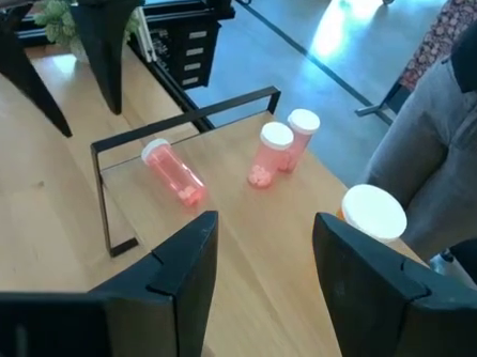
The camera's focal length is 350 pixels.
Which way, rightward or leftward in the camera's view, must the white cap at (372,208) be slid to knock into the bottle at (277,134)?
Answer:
Leftward.
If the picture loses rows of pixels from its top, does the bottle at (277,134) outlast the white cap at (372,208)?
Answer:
No.
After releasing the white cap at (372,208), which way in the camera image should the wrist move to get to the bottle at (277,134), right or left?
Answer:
Left.
